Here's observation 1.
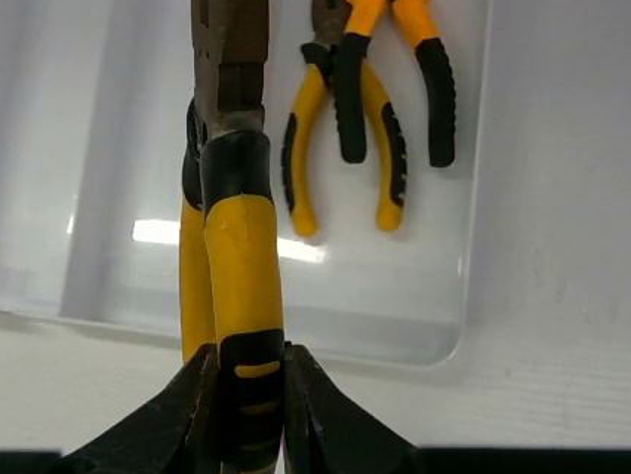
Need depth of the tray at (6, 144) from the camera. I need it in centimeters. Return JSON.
{"answer_cm": 32.1}
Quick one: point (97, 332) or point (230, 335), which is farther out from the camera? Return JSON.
{"answer": "point (97, 332)"}
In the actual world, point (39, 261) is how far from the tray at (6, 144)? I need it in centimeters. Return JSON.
{"answer_cm": 7.4}
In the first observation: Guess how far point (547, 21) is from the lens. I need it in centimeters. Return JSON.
{"answer_cm": 28.6}
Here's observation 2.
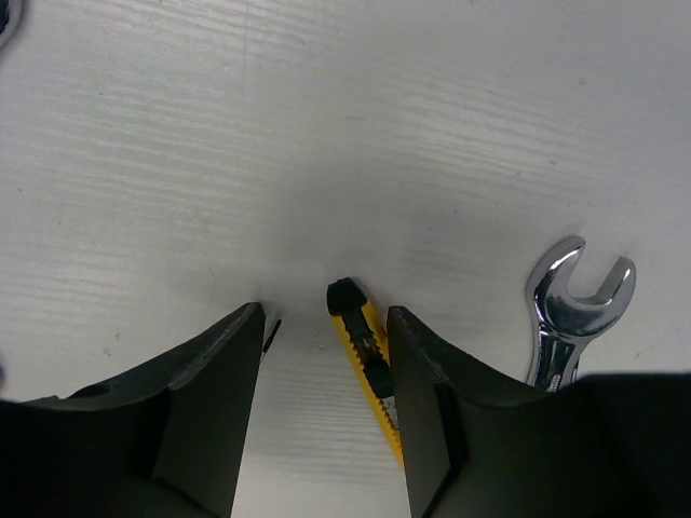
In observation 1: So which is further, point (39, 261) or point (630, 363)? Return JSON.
{"answer": "point (39, 261)"}
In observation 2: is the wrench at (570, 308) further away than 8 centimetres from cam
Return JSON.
{"answer": true}
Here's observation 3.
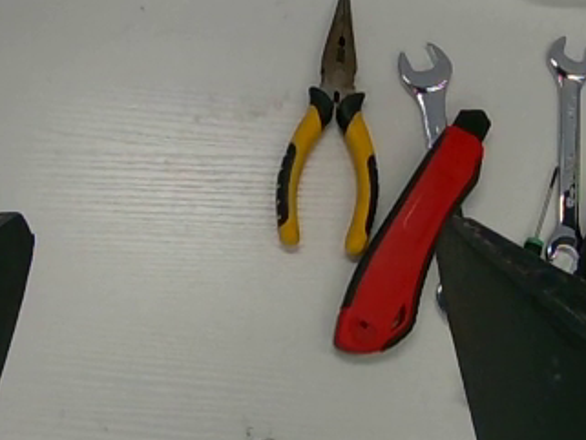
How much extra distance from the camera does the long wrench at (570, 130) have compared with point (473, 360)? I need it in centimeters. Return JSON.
{"answer_cm": 29.9}
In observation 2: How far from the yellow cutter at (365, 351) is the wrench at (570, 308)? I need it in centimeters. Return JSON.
{"answer_cm": 7.6}
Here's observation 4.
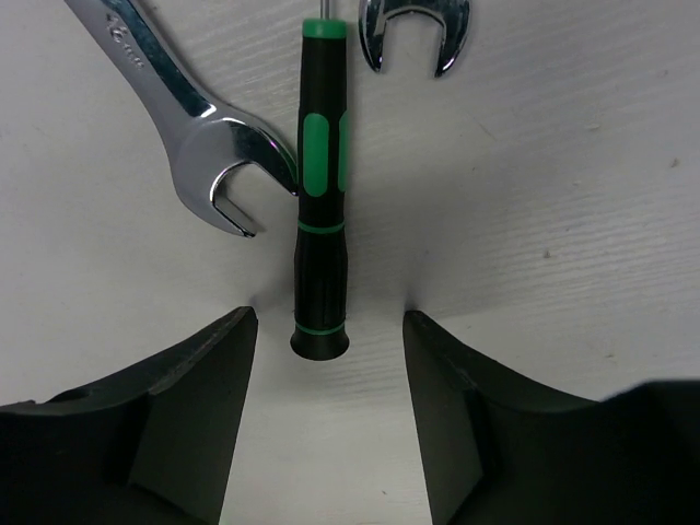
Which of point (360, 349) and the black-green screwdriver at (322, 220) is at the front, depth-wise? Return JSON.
{"answer": "black-green screwdriver at (322, 220)"}
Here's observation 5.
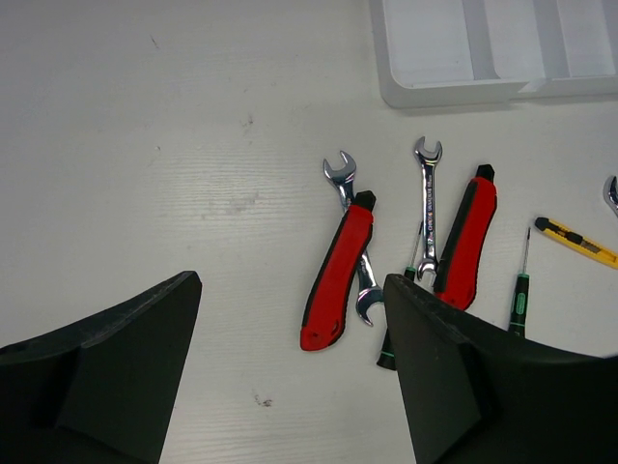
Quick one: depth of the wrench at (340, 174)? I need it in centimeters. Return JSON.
{"answer_cm": 37.5}
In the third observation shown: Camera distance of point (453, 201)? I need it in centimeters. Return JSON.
{"answer_cm": 39.5}
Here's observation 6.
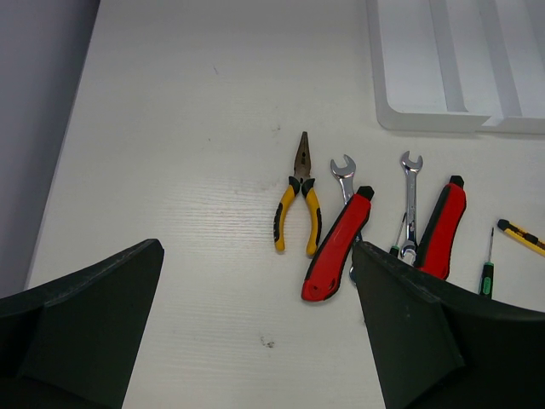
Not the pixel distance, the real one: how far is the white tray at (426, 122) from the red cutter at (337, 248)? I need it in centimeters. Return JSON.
{"answer_cm": 21.2}
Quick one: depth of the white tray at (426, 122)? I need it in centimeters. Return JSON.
{"answer_cm": 43.3}
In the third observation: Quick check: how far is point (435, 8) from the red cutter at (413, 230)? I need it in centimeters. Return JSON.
{"answer_cm": 15.5}
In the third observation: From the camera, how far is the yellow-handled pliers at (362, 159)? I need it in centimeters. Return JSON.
{"answer_cm": 40.9}
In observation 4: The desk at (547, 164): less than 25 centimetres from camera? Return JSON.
{"answer": true}
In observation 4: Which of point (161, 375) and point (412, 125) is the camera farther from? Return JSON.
{"answer": "point (412, 125)"}
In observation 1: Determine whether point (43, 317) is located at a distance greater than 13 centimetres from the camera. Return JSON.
{"answer": true}
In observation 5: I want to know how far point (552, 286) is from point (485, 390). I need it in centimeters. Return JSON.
{"answer_cm": 37.3}
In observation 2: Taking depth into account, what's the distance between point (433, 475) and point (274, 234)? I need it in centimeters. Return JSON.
{"answer_cm": 8.6}
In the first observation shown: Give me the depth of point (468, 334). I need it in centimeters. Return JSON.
{"answer_cm": 26.4}
